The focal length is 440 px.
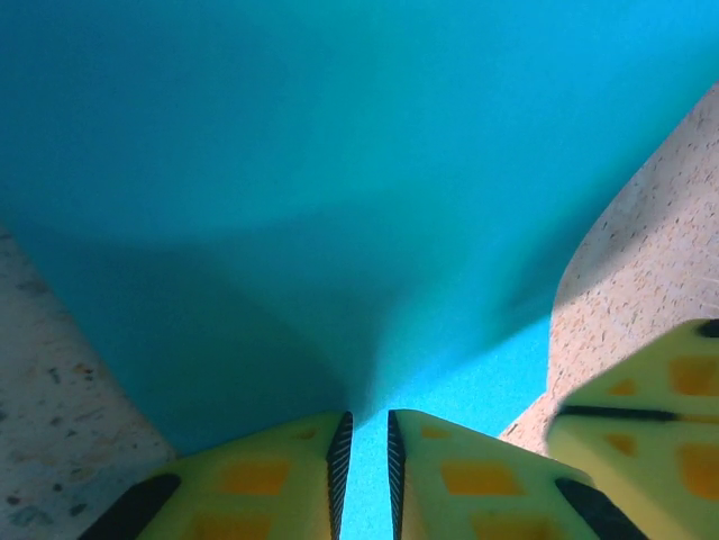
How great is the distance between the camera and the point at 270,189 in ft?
0.20

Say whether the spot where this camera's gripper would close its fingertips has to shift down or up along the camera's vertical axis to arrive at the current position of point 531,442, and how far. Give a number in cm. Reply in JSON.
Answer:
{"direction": "down", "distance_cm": 3.3}

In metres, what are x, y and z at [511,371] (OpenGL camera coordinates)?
(0.046, -0.031, -0.132)

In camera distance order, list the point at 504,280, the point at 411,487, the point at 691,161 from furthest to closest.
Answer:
1. the point at 691,161
2. the point at 504,280
3. the point at 411,487

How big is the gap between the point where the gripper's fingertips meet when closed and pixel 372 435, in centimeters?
0.9

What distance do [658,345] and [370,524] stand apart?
0.09m

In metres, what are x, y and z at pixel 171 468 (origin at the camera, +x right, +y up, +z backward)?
(-0.028, -0.030, -0.065)

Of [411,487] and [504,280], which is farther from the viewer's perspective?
[504,280]

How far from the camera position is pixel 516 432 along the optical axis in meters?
0.15

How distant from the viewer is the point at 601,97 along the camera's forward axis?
0.337 feet

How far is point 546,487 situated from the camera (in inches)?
2.34

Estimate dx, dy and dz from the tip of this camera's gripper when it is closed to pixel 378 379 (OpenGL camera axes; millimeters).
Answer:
(3, 11, 0)

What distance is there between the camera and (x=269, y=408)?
78mm

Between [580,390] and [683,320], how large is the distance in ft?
0.62

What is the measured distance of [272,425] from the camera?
8.0 cm

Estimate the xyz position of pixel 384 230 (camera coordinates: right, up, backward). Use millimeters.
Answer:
(4, 7, -77)

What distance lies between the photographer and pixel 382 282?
0.270 ft

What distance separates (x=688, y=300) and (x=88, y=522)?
27.1 cm

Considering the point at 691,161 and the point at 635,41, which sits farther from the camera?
the point at 691,161

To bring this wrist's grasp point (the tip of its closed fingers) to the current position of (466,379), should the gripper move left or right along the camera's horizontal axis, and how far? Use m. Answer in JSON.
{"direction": "right", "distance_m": 0.027}

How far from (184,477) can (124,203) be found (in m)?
0.04

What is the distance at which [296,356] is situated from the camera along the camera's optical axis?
77 mm

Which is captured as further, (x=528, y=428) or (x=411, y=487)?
(x=528, y=428)

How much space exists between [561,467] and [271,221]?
5.6 cm

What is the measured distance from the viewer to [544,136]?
9.5cm

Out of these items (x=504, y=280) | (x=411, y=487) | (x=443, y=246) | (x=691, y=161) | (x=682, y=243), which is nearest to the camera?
(x=411, y=487)

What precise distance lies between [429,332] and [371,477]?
41mm
